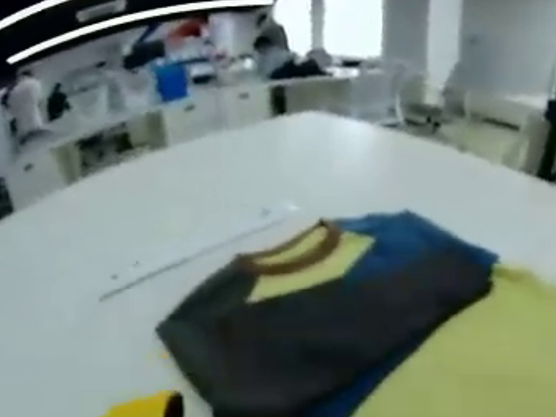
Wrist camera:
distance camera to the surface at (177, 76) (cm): 216
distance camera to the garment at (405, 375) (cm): 21
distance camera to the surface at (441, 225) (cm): 39
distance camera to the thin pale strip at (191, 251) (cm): 41
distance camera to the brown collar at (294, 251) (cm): 37
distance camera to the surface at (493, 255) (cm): 31
